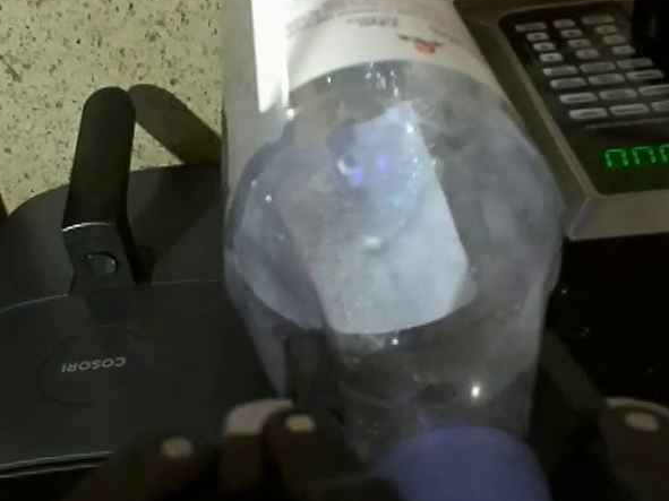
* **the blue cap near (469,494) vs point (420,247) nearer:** The blue cap near (469,494).
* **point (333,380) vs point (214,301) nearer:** Point (333,380).
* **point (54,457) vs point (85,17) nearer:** Point (54,457).
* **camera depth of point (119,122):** 0.528 m.
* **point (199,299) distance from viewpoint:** 0.477 m.
